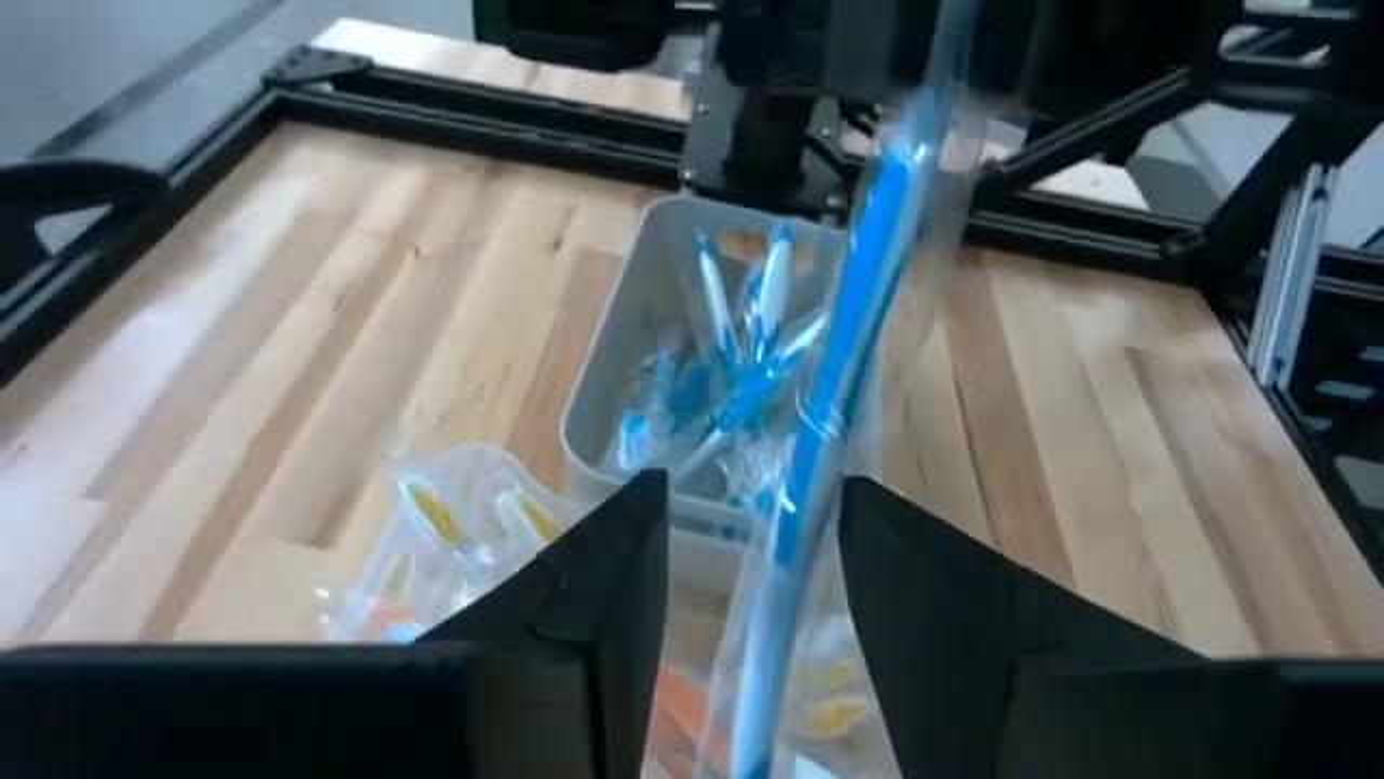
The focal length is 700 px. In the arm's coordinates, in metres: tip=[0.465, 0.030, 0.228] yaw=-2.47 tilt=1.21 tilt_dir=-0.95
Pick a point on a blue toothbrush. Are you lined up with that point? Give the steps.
Blue toothbrush: at (833, 412)
Spot straight below the gripper: (761, 518)
Error right in the picture: about 0.007 m
Error up in the picture: about 0.006 m
Picture right, in the arm's axes = (cos(yaw), sin(yaw)) = (cos(-2.47), sin(-2.47)) = (-0.783, -0.622)
Picture up, in the arm's axes = (-sin(yaw), cos(yaw)) = (0.622, -0.783)
Move = error right * picture right + error up * picture up = 0.007 * (-0.783, -0.622) + 0.006 * (0.622, -0.783) = (-0.002, -0.009) m
Goal = tip + move = (0.465, 0.030) + (-0.002, -0.009) = (0.463, 0.021) m
Length of the move = sqrt((-0.002)^2 + (-0.009)^2) = 0.009 m
Lined up (within 0.02 m)? 0.009 < 0.02, so yes
